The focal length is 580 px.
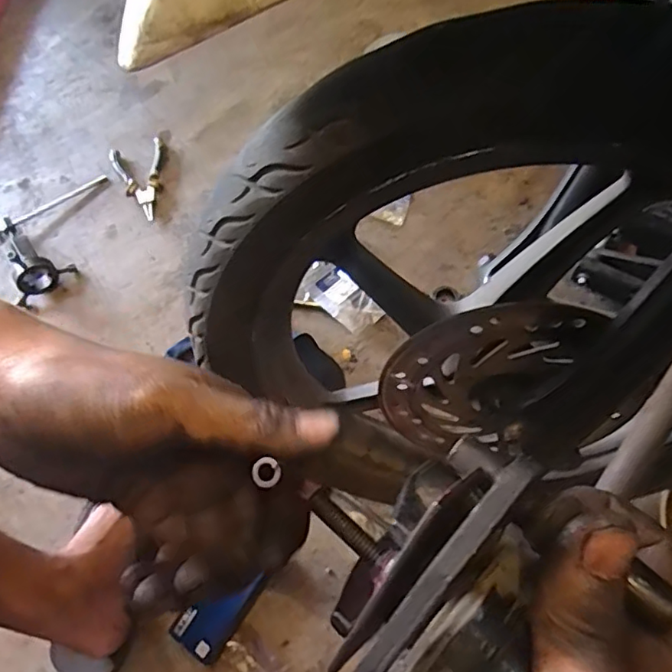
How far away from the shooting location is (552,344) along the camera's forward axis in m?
0.381

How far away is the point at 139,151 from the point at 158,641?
0.702 metres

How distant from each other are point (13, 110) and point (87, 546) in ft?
2.632

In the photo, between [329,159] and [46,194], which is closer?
[329,159]

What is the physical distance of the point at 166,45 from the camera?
26.3cm

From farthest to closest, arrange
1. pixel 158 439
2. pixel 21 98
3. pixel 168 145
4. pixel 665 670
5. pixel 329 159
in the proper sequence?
pixel 21 98
pixel 168 145
pixel 329 159
pixel 158 439
pixel 665 670

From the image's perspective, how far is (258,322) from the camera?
42.1cm

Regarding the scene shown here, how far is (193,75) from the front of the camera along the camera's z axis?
96.5cm

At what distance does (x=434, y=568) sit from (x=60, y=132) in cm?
103.3

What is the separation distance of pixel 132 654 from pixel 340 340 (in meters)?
0.434

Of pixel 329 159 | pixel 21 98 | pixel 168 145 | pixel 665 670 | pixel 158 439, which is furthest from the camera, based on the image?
pixel 21 98

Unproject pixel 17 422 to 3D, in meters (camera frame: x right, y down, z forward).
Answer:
(-0.112, 0.031, 0.203)

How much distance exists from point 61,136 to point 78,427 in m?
0.931

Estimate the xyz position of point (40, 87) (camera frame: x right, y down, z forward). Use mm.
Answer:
(-513, -431, 1002)

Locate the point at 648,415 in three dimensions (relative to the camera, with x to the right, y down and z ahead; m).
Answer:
(0.111, 0.028, 0.205)

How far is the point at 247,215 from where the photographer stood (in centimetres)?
34.0

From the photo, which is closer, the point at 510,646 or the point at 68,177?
the point at 510,646

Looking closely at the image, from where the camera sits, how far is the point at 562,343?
378 millimetres

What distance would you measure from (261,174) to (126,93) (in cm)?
77.9

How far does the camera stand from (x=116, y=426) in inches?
7.40

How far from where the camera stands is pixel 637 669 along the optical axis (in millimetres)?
148

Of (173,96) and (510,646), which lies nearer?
(510,646)

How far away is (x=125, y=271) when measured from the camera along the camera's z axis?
0.866m
